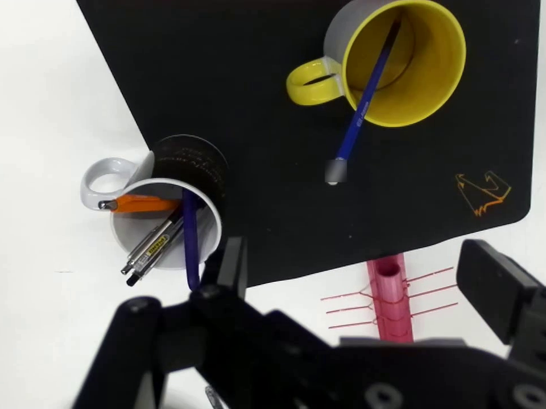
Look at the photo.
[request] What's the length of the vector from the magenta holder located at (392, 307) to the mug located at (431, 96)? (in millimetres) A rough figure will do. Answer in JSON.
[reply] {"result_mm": 276}
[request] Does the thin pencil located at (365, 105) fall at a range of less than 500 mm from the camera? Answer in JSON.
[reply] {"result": true}
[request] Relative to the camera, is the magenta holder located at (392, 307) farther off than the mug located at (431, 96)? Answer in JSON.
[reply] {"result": true}
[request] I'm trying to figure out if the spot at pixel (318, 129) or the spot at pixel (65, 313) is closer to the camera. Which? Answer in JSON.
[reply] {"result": "spot at pixel (318, 129)"}
